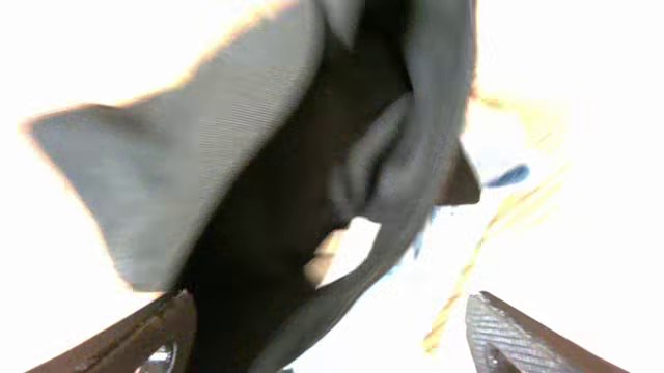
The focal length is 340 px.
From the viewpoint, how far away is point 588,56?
228mm

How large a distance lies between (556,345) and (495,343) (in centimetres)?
1.8

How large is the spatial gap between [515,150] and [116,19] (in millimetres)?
317

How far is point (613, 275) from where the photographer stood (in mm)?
208

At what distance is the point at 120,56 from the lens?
10.99 inches

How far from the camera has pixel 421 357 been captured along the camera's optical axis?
269mm

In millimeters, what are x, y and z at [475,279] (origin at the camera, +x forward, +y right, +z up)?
(253, 111, -71)

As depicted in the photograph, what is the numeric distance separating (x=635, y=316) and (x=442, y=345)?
122 millimetres

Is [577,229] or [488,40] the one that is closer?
[577,229]

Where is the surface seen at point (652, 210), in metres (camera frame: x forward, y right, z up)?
(0.201, 0.195, -0.016)

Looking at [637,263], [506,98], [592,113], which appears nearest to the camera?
[637,263]

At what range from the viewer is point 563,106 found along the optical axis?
0.233 metres

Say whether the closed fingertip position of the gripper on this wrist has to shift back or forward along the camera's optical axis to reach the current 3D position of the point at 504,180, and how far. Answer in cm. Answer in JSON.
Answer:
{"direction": "forward", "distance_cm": 14.8}

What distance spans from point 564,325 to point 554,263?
4.0cm

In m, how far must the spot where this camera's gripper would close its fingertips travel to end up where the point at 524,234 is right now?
0.199

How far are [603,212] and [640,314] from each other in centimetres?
6.2

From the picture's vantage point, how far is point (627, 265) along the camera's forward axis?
0.671ft

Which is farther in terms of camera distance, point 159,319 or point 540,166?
point 540,166

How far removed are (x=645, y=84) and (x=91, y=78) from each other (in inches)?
15.85

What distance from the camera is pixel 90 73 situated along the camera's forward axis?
10.79 inches

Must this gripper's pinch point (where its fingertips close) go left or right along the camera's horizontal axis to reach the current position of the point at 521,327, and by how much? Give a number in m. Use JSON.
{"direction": "right", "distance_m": 0.040}

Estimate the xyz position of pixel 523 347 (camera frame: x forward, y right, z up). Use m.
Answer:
(0.067, 0.039, -0.033)

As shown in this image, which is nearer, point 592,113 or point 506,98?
point 592,113

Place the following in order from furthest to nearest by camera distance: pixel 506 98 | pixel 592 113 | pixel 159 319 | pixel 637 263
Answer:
pixel 506 98
pixel 592 113
pixel 637 263
pixel 159 319

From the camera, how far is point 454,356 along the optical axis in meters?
0.255

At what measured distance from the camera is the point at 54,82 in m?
0.264

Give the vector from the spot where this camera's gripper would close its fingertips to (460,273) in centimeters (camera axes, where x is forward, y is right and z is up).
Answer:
(16.3, 10.1, -3.3)
